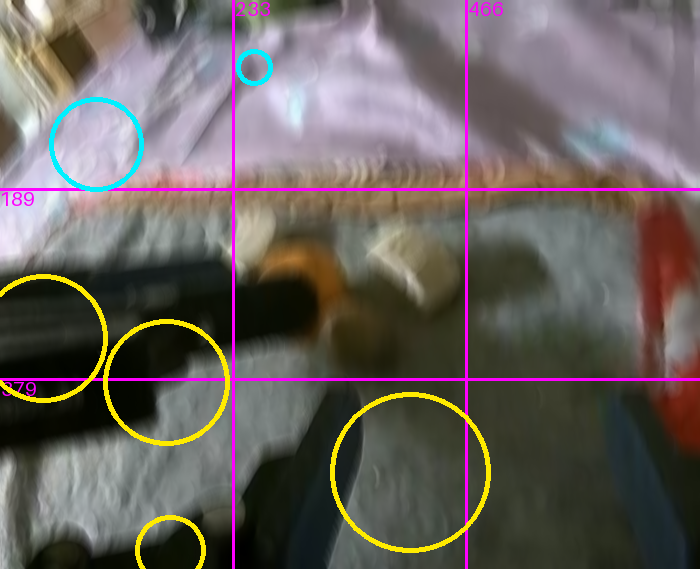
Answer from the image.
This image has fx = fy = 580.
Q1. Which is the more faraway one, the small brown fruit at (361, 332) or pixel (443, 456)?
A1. Looks like the small brown fruit at (361, 332).

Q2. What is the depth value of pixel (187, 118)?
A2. Pixel (187, 118) sits about 390 millimetres away.

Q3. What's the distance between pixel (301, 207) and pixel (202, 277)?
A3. About 58 millimetres.

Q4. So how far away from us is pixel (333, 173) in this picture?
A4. Maybe 243 millimetres.

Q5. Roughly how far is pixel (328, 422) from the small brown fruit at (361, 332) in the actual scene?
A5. Around 69 millimetres, point to point.

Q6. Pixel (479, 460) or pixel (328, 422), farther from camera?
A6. My answer is pixel (479, 460).

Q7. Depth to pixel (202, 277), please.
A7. Pixel (202, 277) sits about 198 millimetres away.

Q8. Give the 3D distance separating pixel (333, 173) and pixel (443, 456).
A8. Approximately 136 millimetres.

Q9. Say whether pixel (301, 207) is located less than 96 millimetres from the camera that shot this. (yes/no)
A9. No

